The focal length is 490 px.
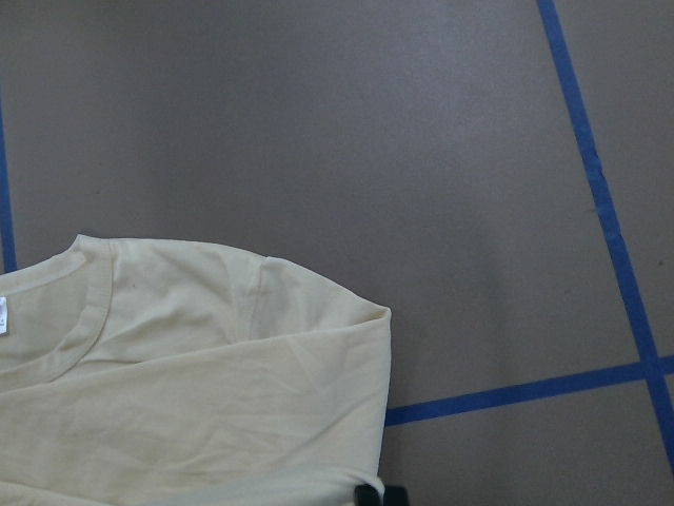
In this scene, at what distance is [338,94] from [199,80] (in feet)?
0.33

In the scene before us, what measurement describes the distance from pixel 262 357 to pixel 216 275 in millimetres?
62

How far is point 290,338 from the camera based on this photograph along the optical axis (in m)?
0.30

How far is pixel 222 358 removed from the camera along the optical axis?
303 mm

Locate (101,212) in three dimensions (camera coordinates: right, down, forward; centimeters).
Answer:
(-16.7, -2.7, 34.3)

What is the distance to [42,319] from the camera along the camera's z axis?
33.6 centimetres

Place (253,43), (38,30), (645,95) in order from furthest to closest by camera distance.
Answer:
(38,30) > (253,43) > (645,95)

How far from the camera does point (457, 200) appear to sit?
0.31 metres

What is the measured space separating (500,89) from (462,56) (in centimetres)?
3.4

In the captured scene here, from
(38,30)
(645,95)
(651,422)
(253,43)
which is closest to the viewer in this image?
(651,422)

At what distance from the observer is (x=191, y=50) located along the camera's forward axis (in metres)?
0.35

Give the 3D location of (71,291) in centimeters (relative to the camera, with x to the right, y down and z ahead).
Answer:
(-18.4, 2.8, 33.5)

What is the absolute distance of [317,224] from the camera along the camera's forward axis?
31.7 cm

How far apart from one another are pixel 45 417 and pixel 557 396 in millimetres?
325

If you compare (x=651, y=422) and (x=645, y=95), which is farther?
(x=645, y=95)

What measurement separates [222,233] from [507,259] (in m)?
0.18

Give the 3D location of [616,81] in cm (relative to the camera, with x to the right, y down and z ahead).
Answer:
(17.3, -10.5, 30.2)

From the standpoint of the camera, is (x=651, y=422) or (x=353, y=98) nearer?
(x=651, y=422)

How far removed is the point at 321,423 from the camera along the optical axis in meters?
0.29

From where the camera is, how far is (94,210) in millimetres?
344

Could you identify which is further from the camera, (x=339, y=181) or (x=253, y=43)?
(x=253, y=43)

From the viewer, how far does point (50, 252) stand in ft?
1.13

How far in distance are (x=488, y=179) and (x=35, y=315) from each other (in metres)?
0.32
